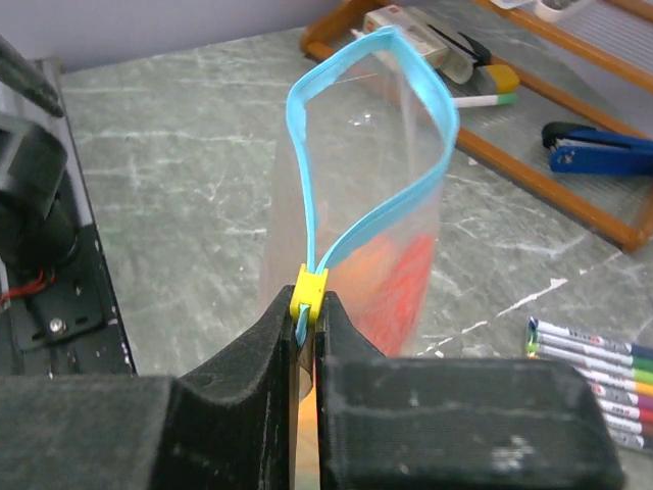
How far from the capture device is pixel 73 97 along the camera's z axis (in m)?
0.543

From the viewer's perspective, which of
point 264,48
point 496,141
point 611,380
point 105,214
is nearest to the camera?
point 611,380

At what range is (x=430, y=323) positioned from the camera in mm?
431

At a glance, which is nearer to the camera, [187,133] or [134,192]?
[134,192]

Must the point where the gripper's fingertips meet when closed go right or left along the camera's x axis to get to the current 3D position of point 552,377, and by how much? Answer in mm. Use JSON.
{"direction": "right", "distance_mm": 23}

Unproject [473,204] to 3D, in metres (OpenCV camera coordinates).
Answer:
(0.172, -0.047, 0.515)

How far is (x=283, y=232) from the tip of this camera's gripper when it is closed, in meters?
0.309

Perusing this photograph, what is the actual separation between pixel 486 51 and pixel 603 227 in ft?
0.921

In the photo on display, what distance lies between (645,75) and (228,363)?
497 mm

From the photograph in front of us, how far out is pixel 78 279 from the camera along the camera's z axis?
40.9 centimetres

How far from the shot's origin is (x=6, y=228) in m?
0.323

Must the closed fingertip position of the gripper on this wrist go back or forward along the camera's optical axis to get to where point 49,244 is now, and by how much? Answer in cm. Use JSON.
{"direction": "forward", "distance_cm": 23.1}

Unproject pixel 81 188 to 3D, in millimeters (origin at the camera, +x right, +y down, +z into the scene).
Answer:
(-262, -60, 470)

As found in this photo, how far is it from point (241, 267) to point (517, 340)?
0.922 feet

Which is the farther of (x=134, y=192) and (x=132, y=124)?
(x=132, y=124)

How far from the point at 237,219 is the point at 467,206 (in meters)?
0.262

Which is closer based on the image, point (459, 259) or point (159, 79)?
point (459, 259)

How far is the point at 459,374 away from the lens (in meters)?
0.034

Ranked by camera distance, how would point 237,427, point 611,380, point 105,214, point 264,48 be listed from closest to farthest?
1. point 237,427
2. point 611,380
3. point 105,214
4. point 264,48

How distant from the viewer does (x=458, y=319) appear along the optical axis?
436 millimetres

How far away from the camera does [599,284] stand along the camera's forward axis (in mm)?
473

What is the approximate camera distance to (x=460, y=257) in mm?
474

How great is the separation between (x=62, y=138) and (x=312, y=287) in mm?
500

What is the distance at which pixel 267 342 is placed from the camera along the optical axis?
93mm

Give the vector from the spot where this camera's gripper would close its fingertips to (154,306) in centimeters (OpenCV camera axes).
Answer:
(-15.5, 3.9, 26.3)

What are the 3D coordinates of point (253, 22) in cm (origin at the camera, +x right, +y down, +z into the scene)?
(-10.5, -32.1, 63.6)

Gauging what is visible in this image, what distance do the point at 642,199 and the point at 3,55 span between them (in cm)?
62.2
